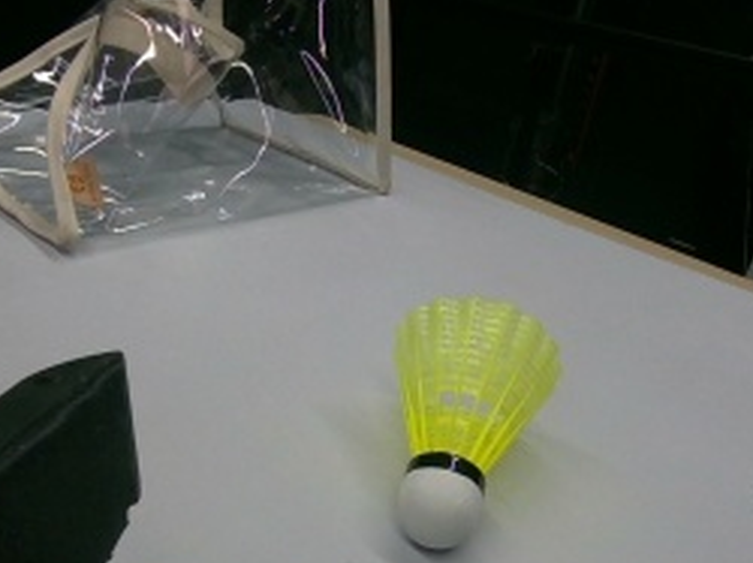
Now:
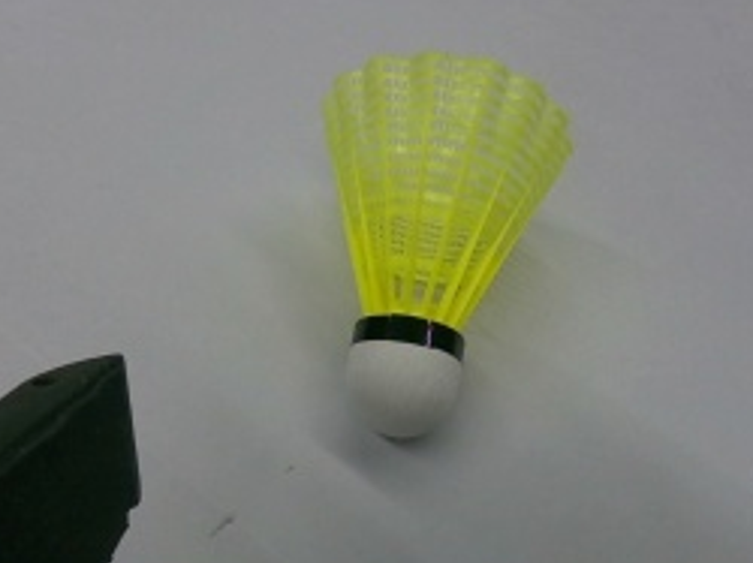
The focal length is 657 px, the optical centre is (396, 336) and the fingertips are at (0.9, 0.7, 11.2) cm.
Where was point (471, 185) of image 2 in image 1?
[495, 376]
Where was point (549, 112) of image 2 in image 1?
[546, 341]
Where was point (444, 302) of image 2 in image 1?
[474, 448]
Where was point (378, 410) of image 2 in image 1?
[422, 517]
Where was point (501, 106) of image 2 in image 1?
[515, 331]
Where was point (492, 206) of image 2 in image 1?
[508, 392]
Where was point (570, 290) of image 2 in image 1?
[563, 478]
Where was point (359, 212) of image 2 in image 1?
[418, 389]
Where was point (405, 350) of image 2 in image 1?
[446, 475]
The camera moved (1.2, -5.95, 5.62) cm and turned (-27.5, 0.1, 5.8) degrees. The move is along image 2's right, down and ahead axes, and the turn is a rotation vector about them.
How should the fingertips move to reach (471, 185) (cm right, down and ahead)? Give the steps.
Match in image 1: (495, 376)
Lens distortion: small
Corrected for the turn = (495, 376) rotated by (27.5, -0.1, -5.8) degrees = (490, 32)
Parallax in y = 32 - 185 = -153 px
Pixels from centre = 32 - 336 = -304 px
Depth = (focal length · move down - pixels from centre · move ahead) / parallax = (657 · (-5.95) - (-304) · 5.62) / (-153) = (-3909.15 - (-1708.48)) / (-153) = -2200.67 / (-153) = 14.4 cm
Right of the camera = (x - centre x) · depth / focal length = (471 - 396) · 14.4 / 657 = 1.6 cm
Down from the camera = (y - centre y) · depth / focal length = (185 - 336) · 14.4 / 657 = -3.3 cm
From the fingertips = (right, down, depth) - fingertips = (1.6, -3.3, 14.4) - (0.9, 0.7, 11.2) = (0.7, -4.0, 3.2) cm
Between the fingers? no
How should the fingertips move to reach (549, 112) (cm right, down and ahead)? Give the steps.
Match in image 1: (546, 341)
Lens distortion: small
Corrected for the turn = (546, 341) rotated by (27.5, -0.1, -5.8) degrees = (546, -17)
Parallax in y = -17 - 112 = -129 px
Pixels from centre = -17 - 336 = -353 px
Depth = (focal length · move down - pixels from centre · move ahead) / parallax = (657 · (-5.95) - (-353) · 5.62) / (-129) = (-3909.15 - (-1983.86)) / (-129) = -1925.29 / (-129) = 14.9 cm
Right of the camera = (x - centre x) · depth / focal length = (549 - 396) · 14.9 / 657 = 3.5 cm
Down from the camera = (y - centre y) · depth / focal length = (112 - 336) · 14.9 / 657 = -5.1 cm
From the fingertips = (right, down, depth) - fingertips = (3.5, -5.1, 14.9) - (0.9, 0.7, 11.2) = (2.6, -5.8, 3.7) cm
Between the fingers? no
